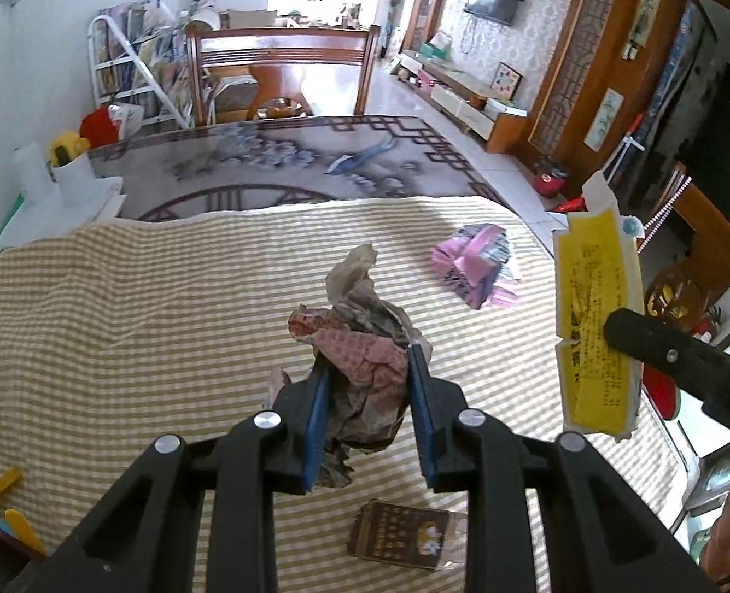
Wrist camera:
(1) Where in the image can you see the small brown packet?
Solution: column 407, row 535
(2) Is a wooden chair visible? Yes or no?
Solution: Yes.
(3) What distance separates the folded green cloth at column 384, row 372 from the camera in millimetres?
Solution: Not in frame.
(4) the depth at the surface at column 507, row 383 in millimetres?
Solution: 313 millimetres.
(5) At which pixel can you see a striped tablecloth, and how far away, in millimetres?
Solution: column 128, row 322, 284 millimetres
